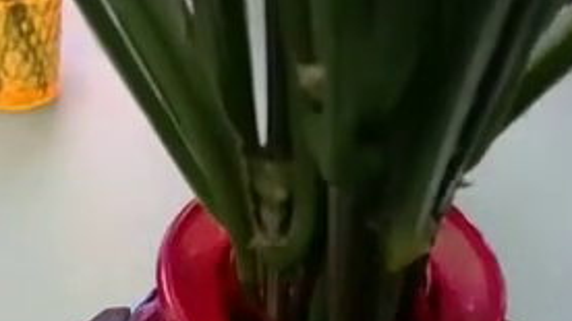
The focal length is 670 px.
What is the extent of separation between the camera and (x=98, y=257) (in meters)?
0.31

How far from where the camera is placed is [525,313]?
1.043 ft

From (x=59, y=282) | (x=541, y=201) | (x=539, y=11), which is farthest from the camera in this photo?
(x=541, y=201)

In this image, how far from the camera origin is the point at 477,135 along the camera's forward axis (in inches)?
2.50

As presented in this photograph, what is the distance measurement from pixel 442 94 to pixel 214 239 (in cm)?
3.7

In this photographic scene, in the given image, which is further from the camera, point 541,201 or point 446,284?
point 541,201

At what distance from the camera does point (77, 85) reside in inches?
18.04

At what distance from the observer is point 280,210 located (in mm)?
67

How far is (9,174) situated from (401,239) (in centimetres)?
33.3

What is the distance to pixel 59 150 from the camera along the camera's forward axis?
38.7 cm

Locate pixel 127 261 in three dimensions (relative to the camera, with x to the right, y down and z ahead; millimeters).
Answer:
(-75, 48, 309)

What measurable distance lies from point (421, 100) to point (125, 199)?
1.017 ft

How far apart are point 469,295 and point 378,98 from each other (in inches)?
1.31

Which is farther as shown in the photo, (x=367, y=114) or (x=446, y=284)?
(x=446, y=284)

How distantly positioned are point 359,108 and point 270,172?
0.45 inches

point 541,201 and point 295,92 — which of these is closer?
point 295,92

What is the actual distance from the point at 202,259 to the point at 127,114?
1.197ft

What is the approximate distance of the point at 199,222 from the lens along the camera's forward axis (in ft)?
0.28

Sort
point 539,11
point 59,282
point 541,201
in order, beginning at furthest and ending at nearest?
point 541,201 → point 59,282 → point 539,11

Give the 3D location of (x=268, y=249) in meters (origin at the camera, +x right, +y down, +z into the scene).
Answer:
(-0.002, 0.009, 0.069)

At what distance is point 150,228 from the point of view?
33.4 centimetres

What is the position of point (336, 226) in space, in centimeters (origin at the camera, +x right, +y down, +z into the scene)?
(0.5, 0.7, 6.6)

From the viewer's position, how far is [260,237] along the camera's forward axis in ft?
0.23
